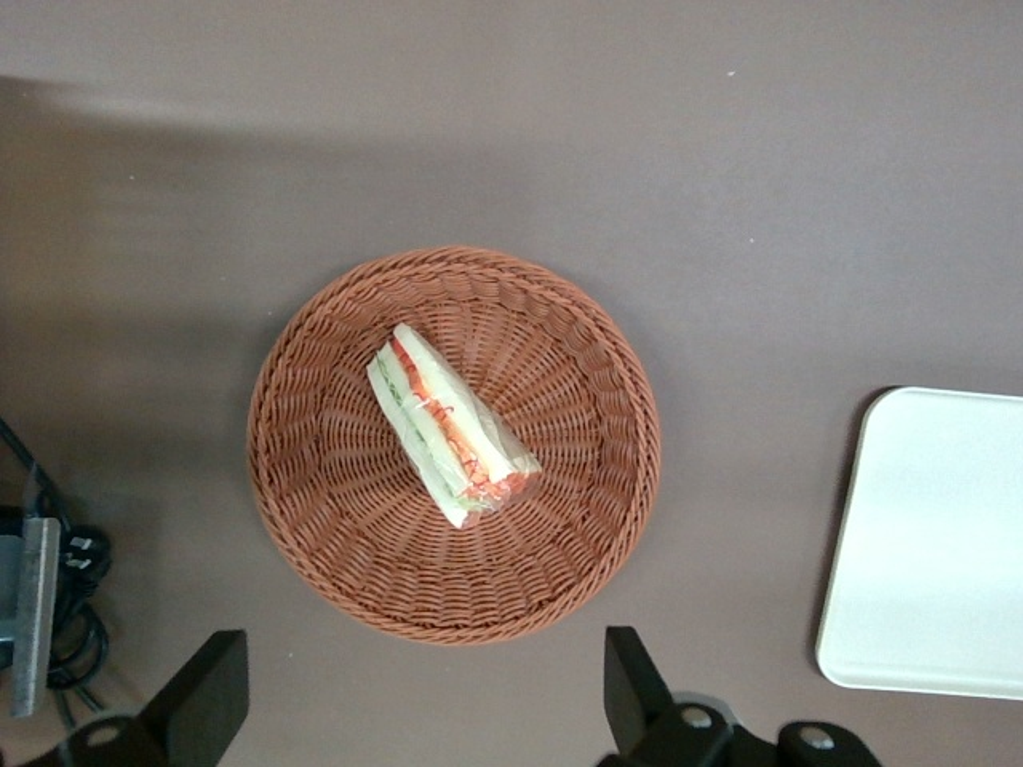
Q1. So how far away from us is the sandwich near <448, 430> in this picture in m? No need to be exact.
A1. 0.38

Q2. Measure the width of the basket near <326, 528> from the image. Measure in m. No need to be exact.
A2. 0.29

Q3. How far is the basket near <326, 528> from me, looking through this camera in m? No need to be exact.
A3. 0.47

